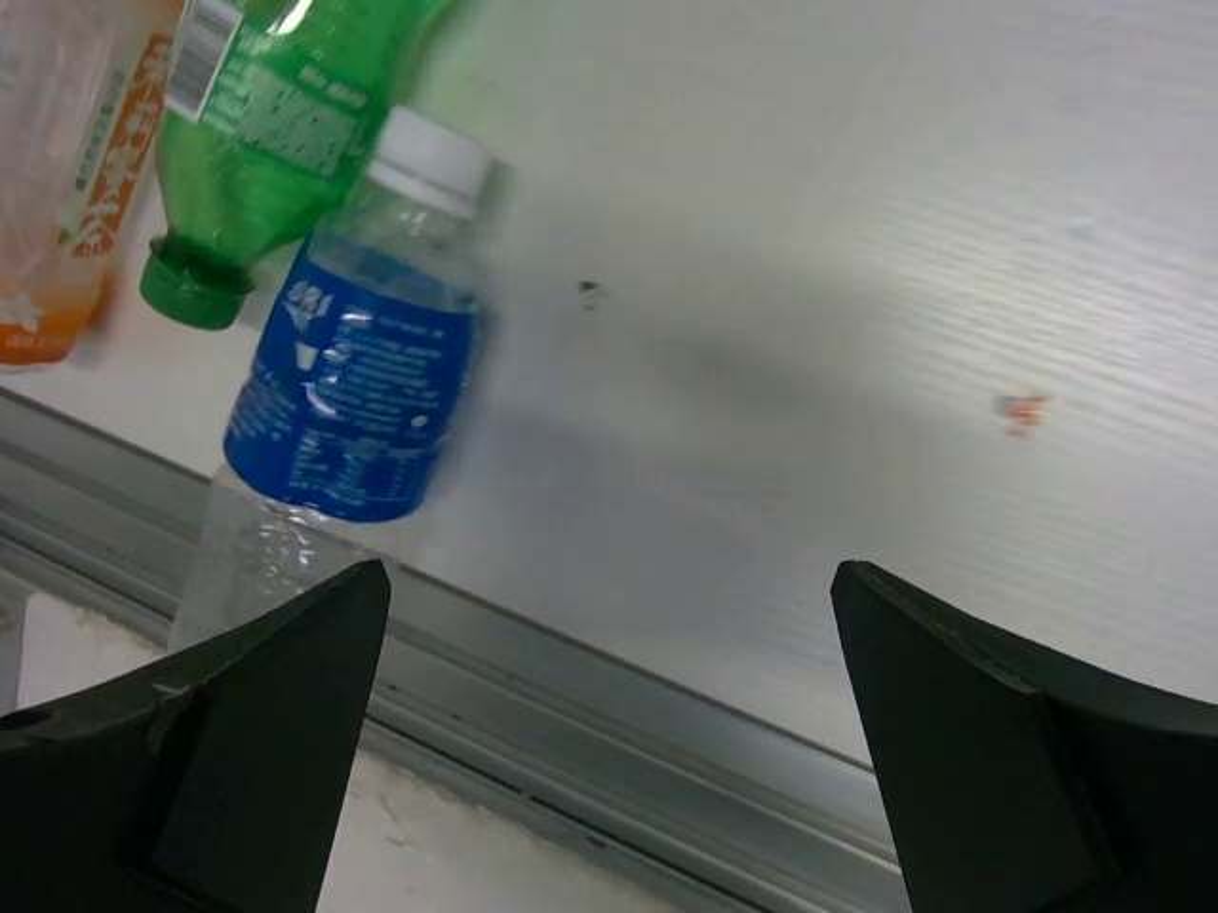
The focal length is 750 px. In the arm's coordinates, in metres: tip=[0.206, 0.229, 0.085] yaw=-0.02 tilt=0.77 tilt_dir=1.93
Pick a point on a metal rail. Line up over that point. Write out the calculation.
Metal rail: pixel (628, 744)
Where the gripper would land: (711, 495)
Offset right in the image: about -0.029 m
Offset up in the image: about -0.091 m
Image right, in the arm's axes = (cos(yaw), sin(yaw)) = (cos(-0.02), sin(-0.02)) = (1.000, -0.020)
Image up, in the arm's axes = (-sin(yaw), cos(yaw)) = (0.020, 1.000)
Move = offset right * image right + offset up * image up = -0.029 * (1.000, -0.020) + (-0.091) * (0.020, 1.000) = (-0.031, -0.090) m
Goal = tip + move = (0.206, 0.229) + (-0.031, -0.090) = (0.175, 0.139) m
Distance to move = sqrt((-0.031)^2 + (-0.090)^2) = 0.095 m
Lined up to begin with (within 0.02 m)? 0.095 >= 0.02, so no
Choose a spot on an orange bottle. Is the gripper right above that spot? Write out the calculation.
Orange bottle: pixel (67, 172)
Where the gripper would land: (711, 495)
Offset right in the image: about -0.204 m
Offset up in the image: about 0.106 m
Image right, in the arm's axes = (cos(yaw), sin(yaw)) = (cos(-0.02), sin(-0.02)) = (1.000, -0.020)
Image up, in the arm's axes = (-sin(yaw), cos(yaw)) = (0.020, 1.000)
Move = offset right * image right + offset up * image up = -0.204 * (1.000, -0.020) + 0.106 * (0.020, 1.000) = (-0.202, 0.110) m
Goal = tip + move = (0.206, 0.229) + (-0.202, 0.110) = (0.004, 0.339) m
Distance to move = sqrt((-0.202)^2 + 0.110^2) = 0.230 m
Lined up (within 0.02 m)? 0.230 >= 0.02, so no
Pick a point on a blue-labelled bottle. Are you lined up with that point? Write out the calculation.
Blue-labelled bottle: pixel (353, 371)
Where the gripper would land: (711, 495)
Offset right in the image: about -0.084 m
Offset up in the image: about 0.040 m
Image right, in the arm's axes = (cos(yaw), sin(yaw)) = (cos(-0.02), sin(-0.02)) = (1.000, -0.020)
Image up, in the arm's axes = (-sin(yaw), cos(yaw)) = (0.020, 1.000)
Move = offset right * image right + offset up * image up = -0.084 * (1.000, -0.020) + 0.040 * (0.020, 1.000) = (-0.083, 0.042) m
Goal = tip + move = (0.206, 0.229) + (-0.083, 0.042) = (0.123, 0.271) m
Distance to move = sqrt((-0.083)^2 + 0.042^2) = 0.093 m
Lined up (within 0.02 m)? 0.093 >= 0.02, so no
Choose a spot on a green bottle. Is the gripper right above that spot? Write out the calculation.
Green bottle: pixel (288, 97)
Where the gripper would land: (711, 495)
Offset right in the image: about -0.103 m
Offset up in the image: about 0.114 m
Image right, in the arm's axes = (cos(yaw), sin(yaw)) = (cos(-0.02), sin(-0.02)) = (1.000, -0.020)
Image up, in the arm's axes = (-sin(yaw), cos(yaw)) = (0.020, 1.000)
Move = offset right * image right + offset up * image up = -0.103 * (1.000, -0.020) + 0.114 * (0.020, 1.000) = (-0.101, 0.116) m
Goal = tip + move = (0.206, 0.229) + (-0.101, 0.116) = (0.105, 0.345) m
Distance to move = sqrt((-0.101)^2 + 0.116^2) = 0.154 m
Lined up (within 0.02 m)? 0.154 >= 0.02, so no
